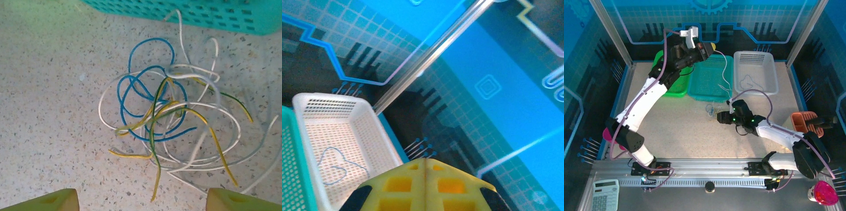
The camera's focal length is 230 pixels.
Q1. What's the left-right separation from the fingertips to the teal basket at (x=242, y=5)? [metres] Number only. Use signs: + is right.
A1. 0.060

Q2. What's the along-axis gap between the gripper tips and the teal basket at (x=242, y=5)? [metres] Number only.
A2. 0.081

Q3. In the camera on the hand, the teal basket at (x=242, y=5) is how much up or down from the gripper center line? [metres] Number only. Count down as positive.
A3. -0.073

